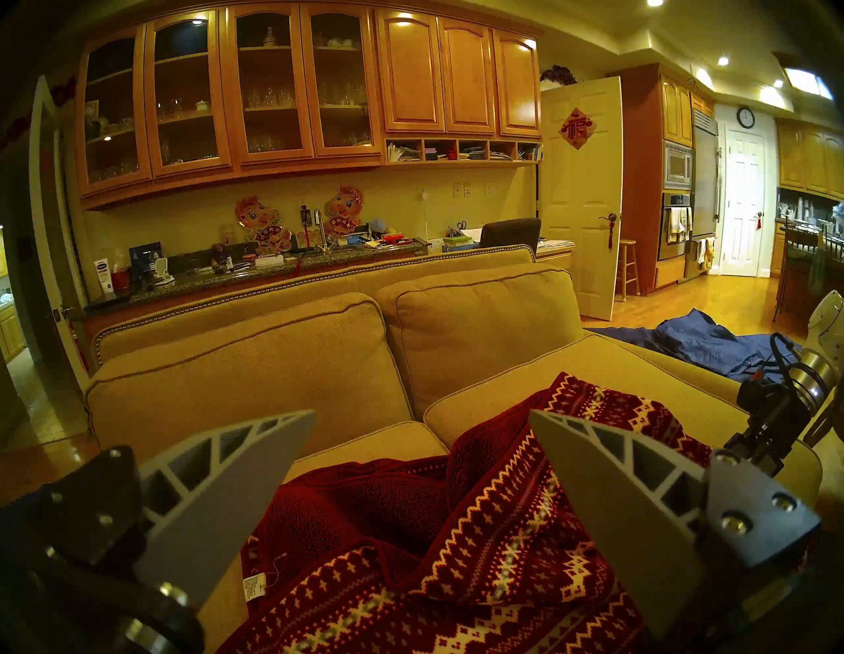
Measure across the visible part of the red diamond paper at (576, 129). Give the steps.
True size: about 25.9 cm
Opposite edges: (567, 141), (587, 115)
Size in pixels = sqrt((587 - 567)^2 + (141 - 115)^2) = 33 px
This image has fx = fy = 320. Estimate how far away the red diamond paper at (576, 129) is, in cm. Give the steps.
Depth = focal length * true size / size in pixels = 320 * 25.9 / 33 = 251.2 cm
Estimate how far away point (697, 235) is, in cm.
339.0
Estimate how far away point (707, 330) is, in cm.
220.9
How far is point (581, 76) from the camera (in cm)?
283.2
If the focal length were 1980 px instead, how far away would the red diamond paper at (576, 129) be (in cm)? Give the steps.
Depth = focal length * true size / size in pixels = 1980 * 25.9 / 33 = 1554.0 cm
